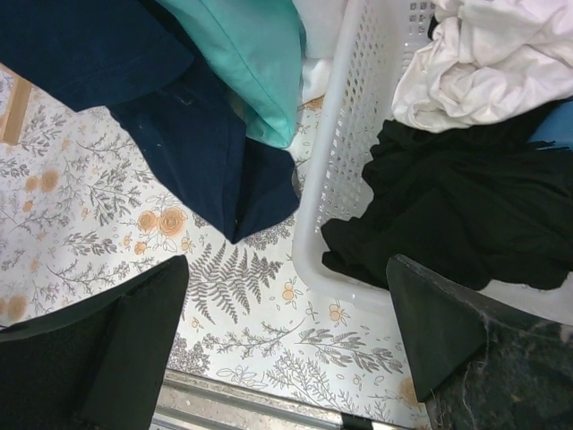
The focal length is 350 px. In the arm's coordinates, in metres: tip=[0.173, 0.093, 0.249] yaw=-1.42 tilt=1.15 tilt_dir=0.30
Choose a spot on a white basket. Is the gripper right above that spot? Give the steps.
White basket: pixel (349, 134)
Going straight down, the gripper lands at: (347, 284)
Offset right in the image ~ 0.003 m
Offset up in the image ~ 0.148 m
Image right, in the arm's axes = (cos(yaw), sin(yaw)) = (cos(-1.42), sin(-1.42)) = (0.150, -0.989)
Image up, in the arm's axes = (-sin(yaw), cos(yaw)) = (0.989, 0.150)
Move = offset right * image right + offset up * image up = 0.003 * (0.150, -0.989) + 0.148 * (0.989, 0.150) = (0.147, 0.019) m
Target = tip + move = (0.173, 0.093) + (0.147, 0.019) = (0.320, 0.112) m
Distance to move = sqrt(0.147**2 + 0.019**2) = 0.148 m
Lined up (within 0.02 m)? 0.148 >= 0.02, so no
